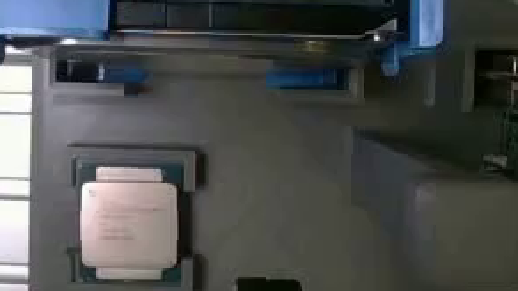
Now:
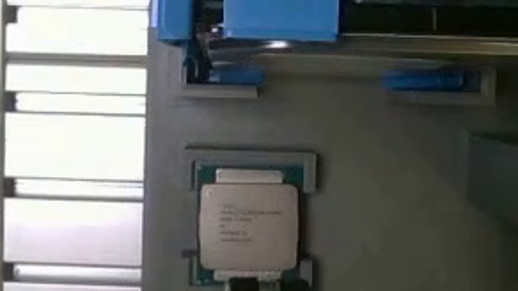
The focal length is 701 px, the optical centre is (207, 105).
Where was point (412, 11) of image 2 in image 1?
[189, 8]
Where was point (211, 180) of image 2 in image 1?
[92, 178]
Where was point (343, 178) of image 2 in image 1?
[227, 176]
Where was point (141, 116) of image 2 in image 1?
[28, 114]
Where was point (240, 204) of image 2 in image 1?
[120, 202]
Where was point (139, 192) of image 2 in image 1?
[26, 190]
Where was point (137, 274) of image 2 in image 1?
[25, 271]
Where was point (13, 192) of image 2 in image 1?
out of view
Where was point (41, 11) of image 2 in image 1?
out of view
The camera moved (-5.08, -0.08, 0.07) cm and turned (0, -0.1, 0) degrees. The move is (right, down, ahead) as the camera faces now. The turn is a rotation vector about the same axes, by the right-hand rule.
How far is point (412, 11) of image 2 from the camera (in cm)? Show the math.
Same point in image 1: (189, 8)
Lens distortion: small
With the camera's turn undone = (189, 8) rotated by (0, 0.1, 0) degrees = (190, 8)
Disparity in x = 190 − 412 = -222 px
Pixels from centre = 190 − 207 = -17 px
Depth = (focal length × move right − pixels from centre × move ahead) / disparity = (701 × (-5.08) − (-17) × 0.07) / (-222) = (-3561.08 − (-1.19)) / (-222) = -3559.89 / (-222) = 16.0 cm
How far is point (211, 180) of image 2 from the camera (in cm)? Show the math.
Same point in image 1: (92, 178)
Lens distortion: small
With the camera's turn undone = (92, 178) rotated by (0, 0.1, 0) degrees = (93, 178)
Disparity in x = 93 − 211 = -118 px
Pixels from centre = 93 − 207 = -114 px
Depth = (focal length × move right − pixels from centre × move ahead) / disparity = (701 × (-5.08) − (-114) × 0.07) / (-118) = (-3561.08 − (-7.98)) / (-118) = -3553.1 / (-118) = 30.1 cm
